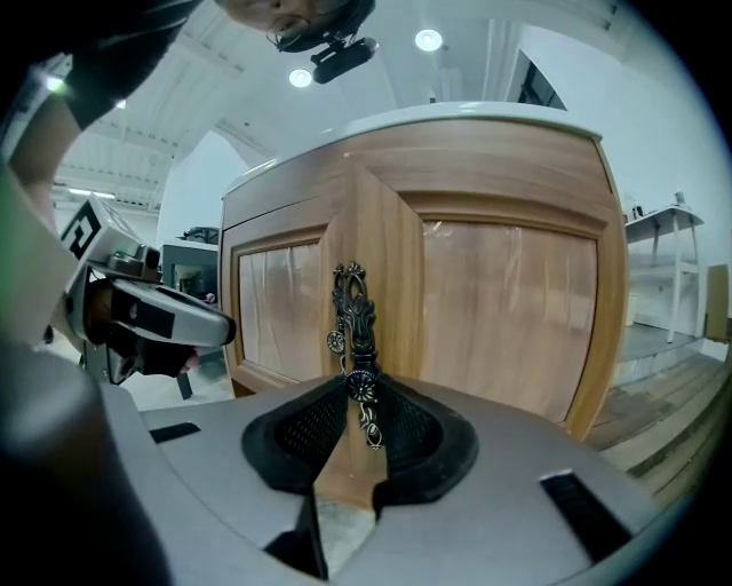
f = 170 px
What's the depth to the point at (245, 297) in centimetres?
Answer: 24.3
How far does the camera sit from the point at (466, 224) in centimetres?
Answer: 13.2
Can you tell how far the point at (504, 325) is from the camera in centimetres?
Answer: 12.1
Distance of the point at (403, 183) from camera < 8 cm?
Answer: no
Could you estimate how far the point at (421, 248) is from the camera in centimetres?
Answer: 14.4
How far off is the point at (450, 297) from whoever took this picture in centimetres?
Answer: 13.9
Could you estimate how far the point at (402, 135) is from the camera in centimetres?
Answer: 14.0
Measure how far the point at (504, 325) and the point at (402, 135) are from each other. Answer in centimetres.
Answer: 20.6
